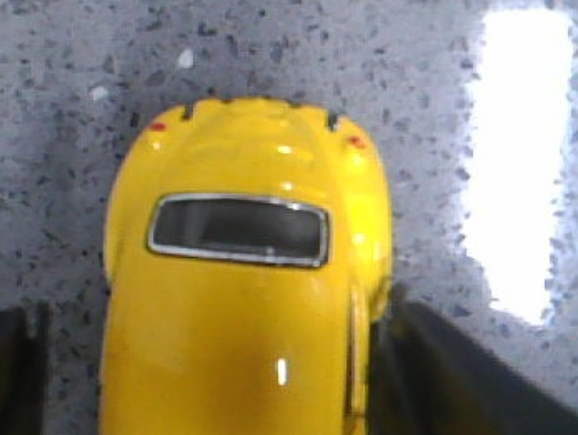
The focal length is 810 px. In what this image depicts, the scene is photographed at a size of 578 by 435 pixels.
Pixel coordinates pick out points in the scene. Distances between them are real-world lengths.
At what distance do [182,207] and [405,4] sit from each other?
59 mm

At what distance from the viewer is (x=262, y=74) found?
0.493 ft

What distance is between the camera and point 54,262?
0.513ft

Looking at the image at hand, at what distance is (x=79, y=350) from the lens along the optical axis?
157 millimetres

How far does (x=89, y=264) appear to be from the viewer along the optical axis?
156 mm

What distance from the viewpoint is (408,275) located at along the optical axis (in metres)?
0.151

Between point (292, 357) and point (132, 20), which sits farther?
point (132, 20)

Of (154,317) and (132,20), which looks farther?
(132,20)

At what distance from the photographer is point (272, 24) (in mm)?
149

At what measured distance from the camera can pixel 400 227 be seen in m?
0.150

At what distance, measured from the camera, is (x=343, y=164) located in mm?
126

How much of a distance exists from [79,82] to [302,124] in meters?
0.050

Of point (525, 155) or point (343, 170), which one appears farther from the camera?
point (525, 155)

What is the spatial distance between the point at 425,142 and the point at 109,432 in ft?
0.243

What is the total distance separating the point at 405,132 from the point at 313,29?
0.025 metres

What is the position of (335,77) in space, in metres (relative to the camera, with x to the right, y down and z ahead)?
(0.008, -0.025, 0.149)

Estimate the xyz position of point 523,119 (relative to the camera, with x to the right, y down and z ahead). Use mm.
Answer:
(40, -17, 147)

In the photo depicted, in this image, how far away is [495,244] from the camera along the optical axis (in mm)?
149

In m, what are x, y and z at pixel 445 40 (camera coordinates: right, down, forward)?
(0.028, -0.031, 0.147)

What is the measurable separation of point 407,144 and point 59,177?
0.066m
